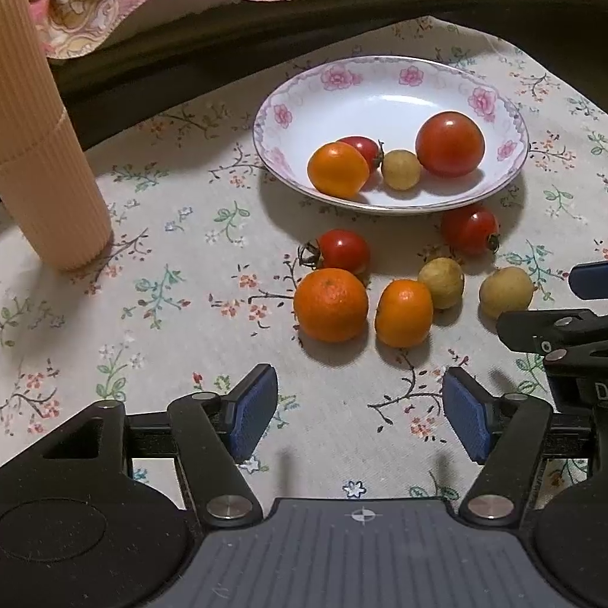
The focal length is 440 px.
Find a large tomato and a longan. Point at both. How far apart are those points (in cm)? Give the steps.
Large tomato: pixel (448, 143), depth ≈ 25.7 cm
Longan: pixel (400, 169), depth ≈ 26.6 cm
Difference across the image ≈ 3.2 cm
Depth difference = 26.6 - 25.7 = 0.9 cm
Distance = √(difference across the image² + depth difference²) = √(3.2² + 0.9²) = 3.3 cm
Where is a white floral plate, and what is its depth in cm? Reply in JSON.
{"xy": [394, 77], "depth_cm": 33.8}
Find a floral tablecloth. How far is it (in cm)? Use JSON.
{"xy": [67, 347], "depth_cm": 21.1}
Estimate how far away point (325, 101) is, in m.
0.327
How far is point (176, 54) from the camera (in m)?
0.309
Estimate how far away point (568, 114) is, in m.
0.347
